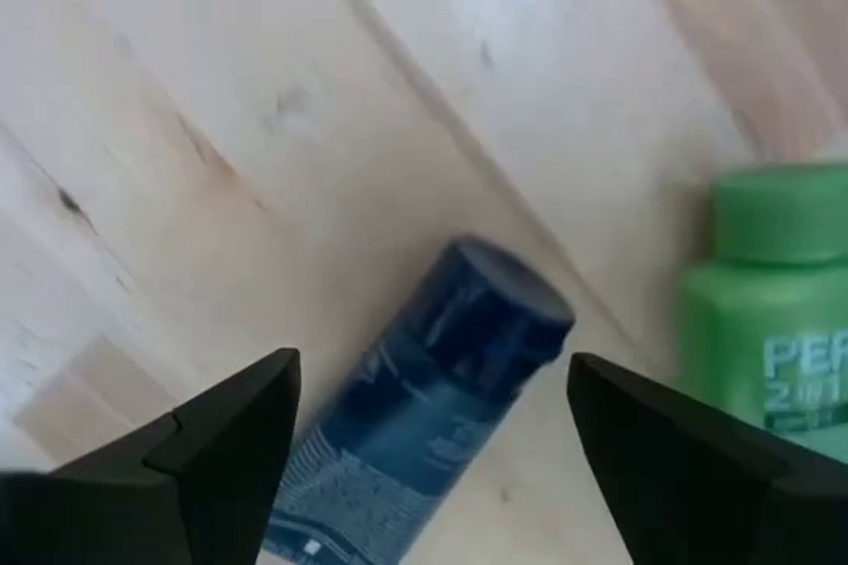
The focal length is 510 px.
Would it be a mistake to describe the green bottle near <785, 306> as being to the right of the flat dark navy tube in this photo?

no

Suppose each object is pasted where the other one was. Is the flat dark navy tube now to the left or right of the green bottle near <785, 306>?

right

